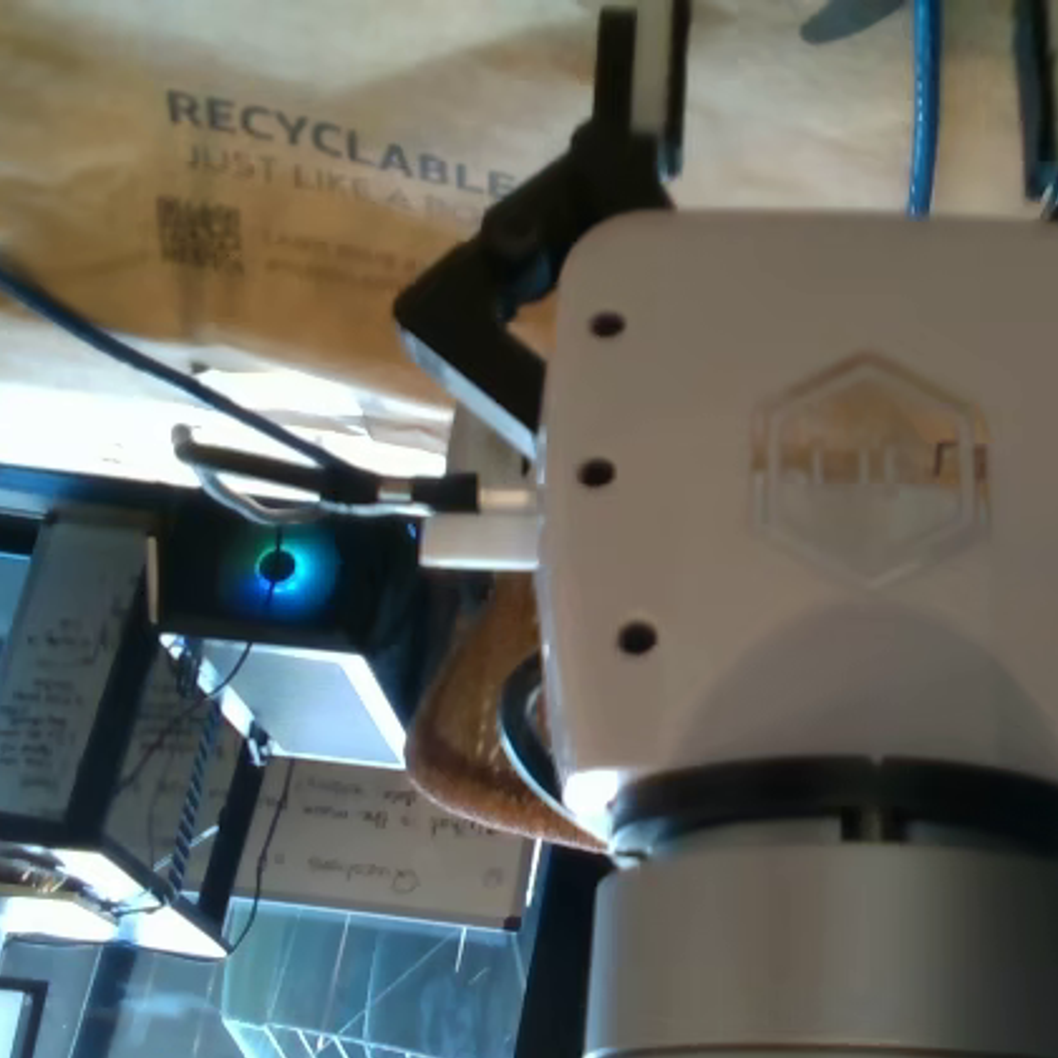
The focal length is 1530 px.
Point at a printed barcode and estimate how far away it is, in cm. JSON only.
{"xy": [197, 233], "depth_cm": 44.2}
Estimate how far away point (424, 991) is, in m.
2.985
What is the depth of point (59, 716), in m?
2.443
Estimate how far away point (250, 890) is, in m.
2.335
